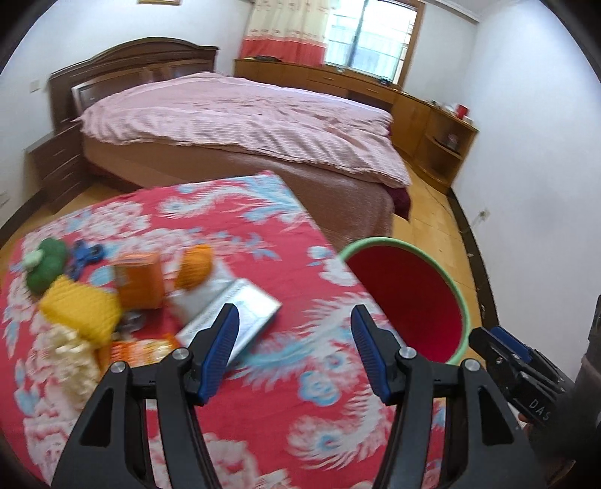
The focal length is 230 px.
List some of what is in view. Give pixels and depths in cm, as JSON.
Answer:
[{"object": "orange carton", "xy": [141, 280], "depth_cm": 16.5}, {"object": "crinkly snack packet", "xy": [141, 350], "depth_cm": 14.9}]

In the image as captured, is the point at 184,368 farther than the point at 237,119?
No

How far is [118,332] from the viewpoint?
0.523 feet

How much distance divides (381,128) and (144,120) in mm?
1275

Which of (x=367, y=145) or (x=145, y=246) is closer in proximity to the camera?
(x=145, y=246)

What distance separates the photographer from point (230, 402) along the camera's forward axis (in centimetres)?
15.7

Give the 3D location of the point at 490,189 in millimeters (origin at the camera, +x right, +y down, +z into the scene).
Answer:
(1429, -442, 1233)

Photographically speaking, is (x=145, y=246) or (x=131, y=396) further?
(x=145, y=246)

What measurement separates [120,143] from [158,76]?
132.4 centimetres

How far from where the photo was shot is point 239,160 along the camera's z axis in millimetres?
737

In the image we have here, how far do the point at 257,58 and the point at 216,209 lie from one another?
331.8 centimetres

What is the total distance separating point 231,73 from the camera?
8.372ft

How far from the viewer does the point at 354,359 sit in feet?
0.665

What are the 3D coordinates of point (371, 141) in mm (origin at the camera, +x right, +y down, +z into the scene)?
(274, -400, 767)

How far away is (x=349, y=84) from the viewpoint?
2.304 metres

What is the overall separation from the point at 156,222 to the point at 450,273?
1457 mm

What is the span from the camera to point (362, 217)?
0.732m

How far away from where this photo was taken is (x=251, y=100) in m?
1.236
